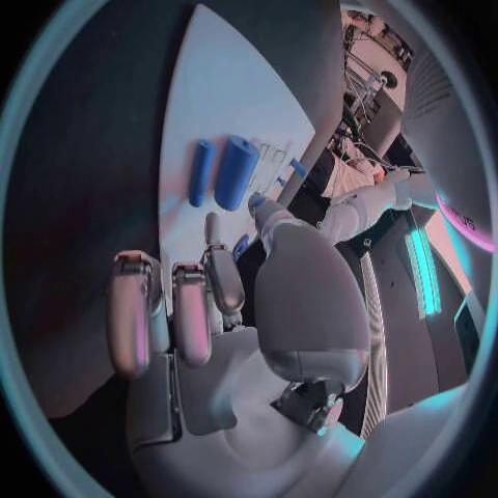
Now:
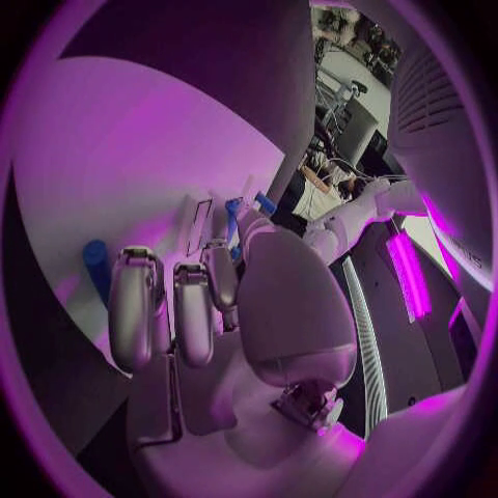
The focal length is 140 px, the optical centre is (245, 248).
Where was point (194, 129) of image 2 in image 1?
[265, 92]
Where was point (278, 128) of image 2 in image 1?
[312, 106]
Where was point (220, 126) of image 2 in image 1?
[278, 94]
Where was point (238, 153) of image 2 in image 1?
[284, 117]
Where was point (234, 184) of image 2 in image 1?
[278, 142]
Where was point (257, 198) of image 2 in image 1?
[292, 163]
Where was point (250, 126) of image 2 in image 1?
[294, 99]
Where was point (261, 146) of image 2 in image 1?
[299, 118]
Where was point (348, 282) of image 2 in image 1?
[364, 277]
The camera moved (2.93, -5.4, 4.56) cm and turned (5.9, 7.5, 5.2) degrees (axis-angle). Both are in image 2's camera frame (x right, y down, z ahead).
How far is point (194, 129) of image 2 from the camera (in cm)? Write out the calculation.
Match in image 1: (265, 92)
Lens distortion: too large to triangulate
Depth by eye ~ 8.1 cm
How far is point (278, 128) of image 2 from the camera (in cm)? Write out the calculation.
Match in image 1: (312, 106)
Lens distortion: too large to triangulate
Depth by eye ~ 19.4 cm
